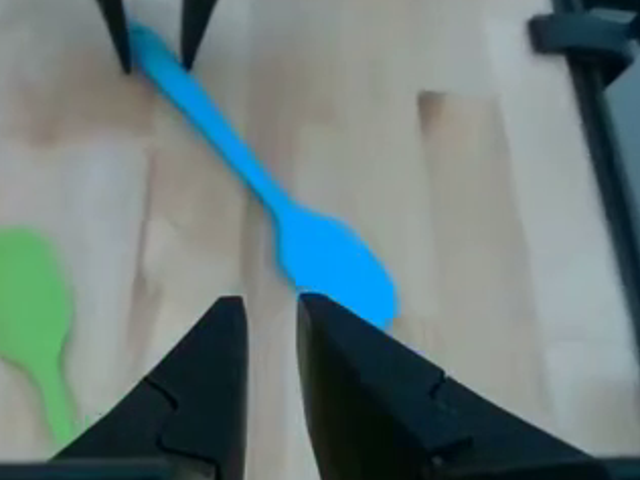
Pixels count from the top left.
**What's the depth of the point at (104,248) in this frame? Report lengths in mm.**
292 mm

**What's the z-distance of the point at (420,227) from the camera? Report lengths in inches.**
13.2 in

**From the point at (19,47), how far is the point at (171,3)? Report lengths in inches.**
3.6 in

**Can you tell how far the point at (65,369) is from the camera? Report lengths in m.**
0.266 m

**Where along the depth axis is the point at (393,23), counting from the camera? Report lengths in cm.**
39.3 cm

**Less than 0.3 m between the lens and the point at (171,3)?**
no

